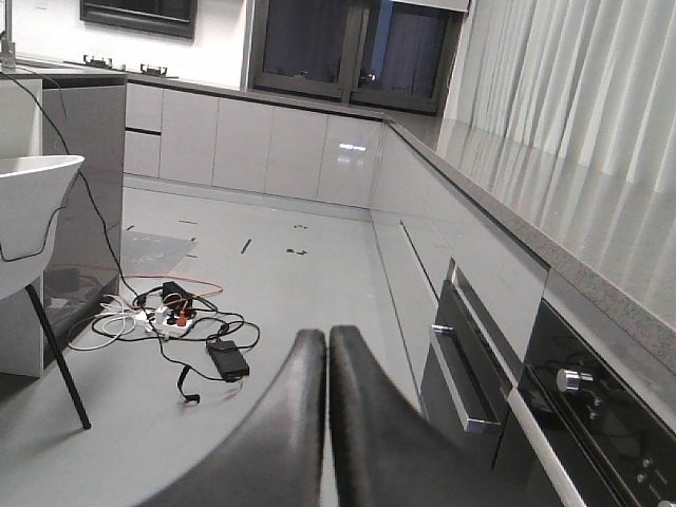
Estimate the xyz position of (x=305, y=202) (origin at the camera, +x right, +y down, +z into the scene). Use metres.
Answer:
(-0.157, -0.222, 3.944)

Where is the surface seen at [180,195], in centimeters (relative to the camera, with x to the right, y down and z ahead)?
(-108.2, -26.4, 386.0)

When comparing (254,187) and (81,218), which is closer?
(81,218)

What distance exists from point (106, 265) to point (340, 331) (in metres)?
2.140

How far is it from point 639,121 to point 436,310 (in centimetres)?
97.0

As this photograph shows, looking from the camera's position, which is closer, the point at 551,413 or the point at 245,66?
the point at 551,413

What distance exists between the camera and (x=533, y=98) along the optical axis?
2596mm

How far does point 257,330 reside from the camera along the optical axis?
83.33 inches

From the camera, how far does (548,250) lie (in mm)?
840

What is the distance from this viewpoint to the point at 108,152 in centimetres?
187.1

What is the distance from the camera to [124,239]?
285.4 centimetres

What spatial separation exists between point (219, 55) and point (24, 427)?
3.324m

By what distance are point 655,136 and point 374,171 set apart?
235.8cm

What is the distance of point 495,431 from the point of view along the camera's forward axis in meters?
0.997

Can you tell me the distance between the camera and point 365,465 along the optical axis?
6.7 centimetres

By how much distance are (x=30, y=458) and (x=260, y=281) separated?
1.361 m

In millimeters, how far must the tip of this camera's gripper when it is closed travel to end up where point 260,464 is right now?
54

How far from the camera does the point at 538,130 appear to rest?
2.519 m

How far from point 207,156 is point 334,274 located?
1573mm

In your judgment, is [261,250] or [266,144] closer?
[261,250]

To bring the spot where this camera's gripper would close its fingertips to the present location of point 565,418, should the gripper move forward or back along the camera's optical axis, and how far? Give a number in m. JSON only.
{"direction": "forward", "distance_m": 0.625}

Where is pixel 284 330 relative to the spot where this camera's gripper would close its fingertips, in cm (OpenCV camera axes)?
(-17.3, 37.6, 202.8)

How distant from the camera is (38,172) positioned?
105.9cm

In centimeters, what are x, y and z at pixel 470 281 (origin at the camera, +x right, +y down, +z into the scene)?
(35.0, 12.1, 127.2)

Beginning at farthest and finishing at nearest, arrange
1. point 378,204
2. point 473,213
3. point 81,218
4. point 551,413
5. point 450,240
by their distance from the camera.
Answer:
point 378,204, point 81,218, point 450,240, point 473,213, point 551,413

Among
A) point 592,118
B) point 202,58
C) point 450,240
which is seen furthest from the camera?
point 202,58

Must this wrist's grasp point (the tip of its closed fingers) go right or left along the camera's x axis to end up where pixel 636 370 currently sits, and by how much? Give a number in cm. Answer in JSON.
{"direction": "right", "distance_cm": 35.7}
